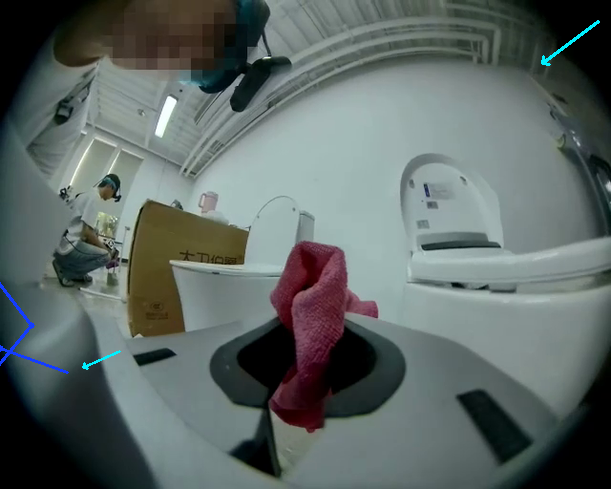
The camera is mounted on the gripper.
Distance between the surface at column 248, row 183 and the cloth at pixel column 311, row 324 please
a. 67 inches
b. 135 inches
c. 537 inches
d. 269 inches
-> a
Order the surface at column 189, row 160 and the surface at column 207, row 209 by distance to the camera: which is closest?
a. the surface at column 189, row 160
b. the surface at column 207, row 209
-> b
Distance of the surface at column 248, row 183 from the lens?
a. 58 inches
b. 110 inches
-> a
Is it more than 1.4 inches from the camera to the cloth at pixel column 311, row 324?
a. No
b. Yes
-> b
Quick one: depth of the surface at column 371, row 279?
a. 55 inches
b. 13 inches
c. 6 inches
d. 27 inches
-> d
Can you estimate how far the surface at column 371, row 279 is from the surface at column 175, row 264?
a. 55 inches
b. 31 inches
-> b
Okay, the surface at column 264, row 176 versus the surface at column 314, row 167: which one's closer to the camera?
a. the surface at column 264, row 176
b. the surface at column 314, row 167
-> b
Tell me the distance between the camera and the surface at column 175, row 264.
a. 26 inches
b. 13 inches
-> b
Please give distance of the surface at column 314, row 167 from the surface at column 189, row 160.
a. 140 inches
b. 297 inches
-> a
